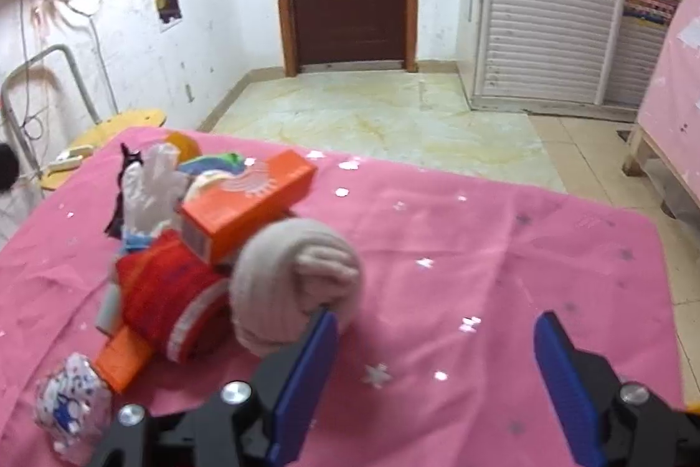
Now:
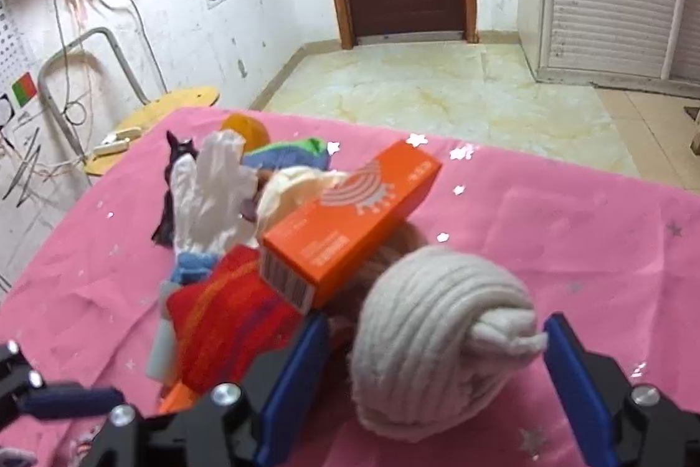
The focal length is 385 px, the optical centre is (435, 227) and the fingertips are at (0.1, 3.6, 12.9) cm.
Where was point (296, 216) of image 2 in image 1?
[204, 196]
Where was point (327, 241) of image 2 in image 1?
[222, 211]
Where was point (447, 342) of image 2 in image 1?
[281, 266]
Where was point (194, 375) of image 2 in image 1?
[131, 313]
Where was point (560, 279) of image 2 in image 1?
[413, 256]
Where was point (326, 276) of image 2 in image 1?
[219, 232]
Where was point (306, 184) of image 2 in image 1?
[218, 181]
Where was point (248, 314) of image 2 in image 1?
[172, 271]
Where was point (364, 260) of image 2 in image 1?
[251, 231]
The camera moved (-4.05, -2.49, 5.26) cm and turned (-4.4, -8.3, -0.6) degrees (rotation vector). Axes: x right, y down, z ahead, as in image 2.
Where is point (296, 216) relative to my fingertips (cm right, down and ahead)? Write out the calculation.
In image 1: (204, 196)
Lens distortion: too large to triangulate
Depth ≈ 11.8 cm
Right of the camera ≈ -4.5 cm
Down from the camera ≈ -0.3 cm
Offset = (right, down, depth) - fingertips = (-4.5, -0.3, 11.8) - (0.1, 3.6, 12.9) = (-4.6, -3.9, -1.1) cm
Between the fingers? no
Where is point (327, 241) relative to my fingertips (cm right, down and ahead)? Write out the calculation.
In image 1: (222, 211)
Lens distortion: noticeable, but triangulation still works here
With the camera's turn undone = (222, 211) rotated by (4.4, 8.3, 0.6) degrees = (289, 181)
Disparity in y = 181 - 241 = -60 px
Pixels from centre = 181 - 227 = -46 px
Depth = (focal length × move down - pixels from centre × move ahead) / disparity = (385 × (-2.49) - (-46) × 5.26) / (-60) = (-958.65 - (-241.96)) / (-60) = -716.69 / (-60) = 11.9 cm
Right of the camera = (x - centre x) × depth / focal length = (327 - 435) × 11.9 / 385 = -3.3 cm
Down from the camera = (y - centre y) × depth / focal length = (241 - 227) × 11.9 / 385 = 0.4 cm
Offset = (right, down, depth) - fingertips = (-3.3, 0.4, 11.9) - (0.1, 3.6, 12.9) = (-3.4, -3.2, -1.0) cm
Between the fingers? no
